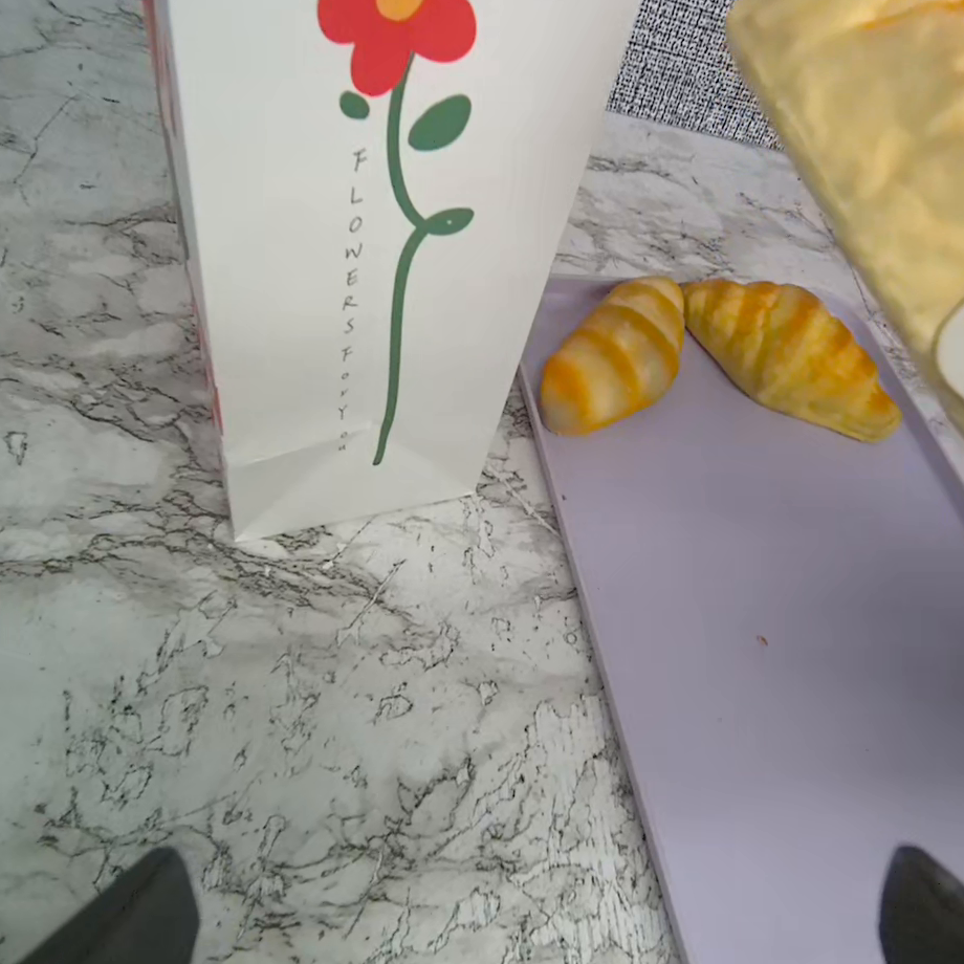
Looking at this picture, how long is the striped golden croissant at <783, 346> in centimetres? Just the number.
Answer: 13.6
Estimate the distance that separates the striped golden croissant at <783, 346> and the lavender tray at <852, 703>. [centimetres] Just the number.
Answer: 18.4
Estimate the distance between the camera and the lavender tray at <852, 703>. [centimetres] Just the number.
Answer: 33.9
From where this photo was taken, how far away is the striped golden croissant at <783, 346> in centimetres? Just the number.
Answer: 40.3
